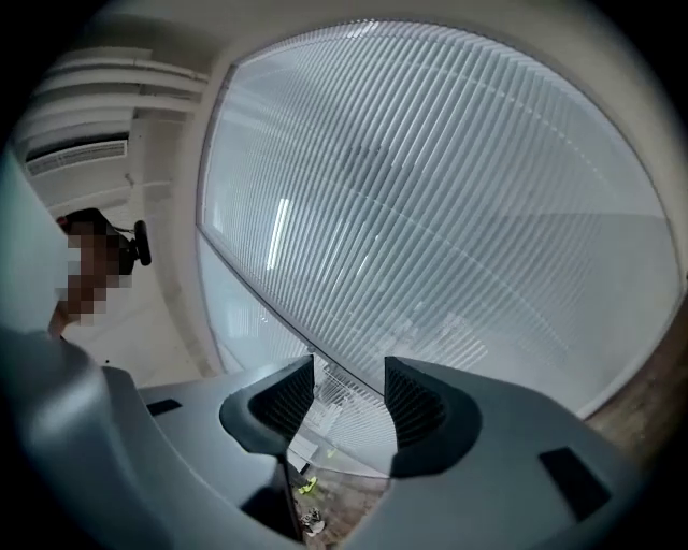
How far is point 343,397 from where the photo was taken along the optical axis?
635mm

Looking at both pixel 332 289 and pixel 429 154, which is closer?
pixel 429 154

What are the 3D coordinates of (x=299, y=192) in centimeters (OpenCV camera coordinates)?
(-13.3, -23.2, 42.7)

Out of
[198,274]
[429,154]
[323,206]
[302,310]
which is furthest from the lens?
[198,274]

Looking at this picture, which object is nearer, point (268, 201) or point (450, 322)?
point (450, 322)

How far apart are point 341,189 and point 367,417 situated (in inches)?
35.96

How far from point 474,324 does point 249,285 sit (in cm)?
84.7

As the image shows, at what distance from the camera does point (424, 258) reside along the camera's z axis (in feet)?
1.11

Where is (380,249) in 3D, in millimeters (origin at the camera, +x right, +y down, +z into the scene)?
(81, -57, 379)

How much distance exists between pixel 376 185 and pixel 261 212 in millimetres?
413

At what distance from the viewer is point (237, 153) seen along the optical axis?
0.50 m

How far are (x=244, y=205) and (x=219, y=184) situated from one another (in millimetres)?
268

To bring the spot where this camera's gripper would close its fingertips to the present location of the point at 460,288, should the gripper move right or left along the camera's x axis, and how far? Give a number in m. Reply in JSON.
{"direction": "right", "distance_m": 0.262}

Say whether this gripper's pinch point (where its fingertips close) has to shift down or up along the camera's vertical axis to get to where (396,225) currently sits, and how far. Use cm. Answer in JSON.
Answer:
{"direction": "up", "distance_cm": 16.1}

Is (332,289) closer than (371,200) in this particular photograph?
No

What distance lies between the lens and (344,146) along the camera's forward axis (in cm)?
32.9

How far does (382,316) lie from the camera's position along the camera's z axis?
43.3 cm

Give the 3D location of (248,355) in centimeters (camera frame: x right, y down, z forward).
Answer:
(-69.6, 58.5, 99.7)

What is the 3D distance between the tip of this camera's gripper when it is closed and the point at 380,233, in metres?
0.31

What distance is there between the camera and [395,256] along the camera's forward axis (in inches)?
14.43

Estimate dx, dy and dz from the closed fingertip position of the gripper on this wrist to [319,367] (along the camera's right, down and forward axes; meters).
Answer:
(-0.103, 0.346, 0.521)

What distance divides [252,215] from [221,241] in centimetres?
34.4

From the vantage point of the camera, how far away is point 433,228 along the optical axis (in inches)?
12.15

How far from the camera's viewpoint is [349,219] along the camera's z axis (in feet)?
1.27

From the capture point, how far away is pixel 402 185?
30.8cm

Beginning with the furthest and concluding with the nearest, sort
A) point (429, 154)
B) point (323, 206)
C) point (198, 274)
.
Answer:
point (198, 274)
point (323, 206)
point (429, 154)

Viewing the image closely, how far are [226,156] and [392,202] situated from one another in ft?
2.52
